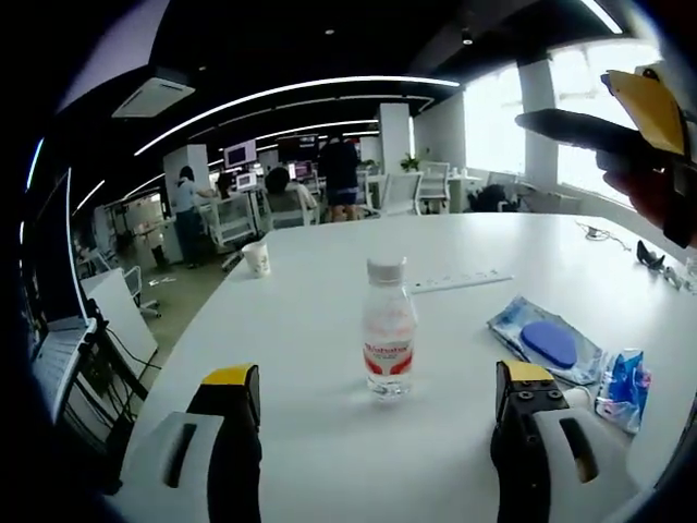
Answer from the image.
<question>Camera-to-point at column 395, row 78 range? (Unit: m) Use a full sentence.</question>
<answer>In this image, the depth of the point at column 395, row 78 is roughly 3.01 m.</answer>
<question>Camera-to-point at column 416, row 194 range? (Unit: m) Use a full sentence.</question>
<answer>In this image, the depth of the point at column 416, row 194 is roughly 2.18 m.</answer>
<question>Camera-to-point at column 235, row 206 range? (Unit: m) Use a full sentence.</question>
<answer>In this image, the depth of the point at column 235, row 206 is roughly 2.26 m.</answer>
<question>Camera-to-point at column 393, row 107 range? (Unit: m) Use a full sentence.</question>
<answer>In this image, the depth of the point at column 393, row 107 is roughly 4.69 m.</answer>
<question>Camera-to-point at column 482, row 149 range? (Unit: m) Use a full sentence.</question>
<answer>In this image, the depth of the point at column 482, row 149 is roughly 3.32 m.</answer>
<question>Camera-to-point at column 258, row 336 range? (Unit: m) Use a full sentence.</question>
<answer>In this image, the depth of the point at column 258, row 336 is roughly 0.36 m.</answer>
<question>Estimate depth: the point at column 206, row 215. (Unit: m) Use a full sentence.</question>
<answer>Measured from the camera, the point at column 206, row 215 is 2.45 m away.</answer>
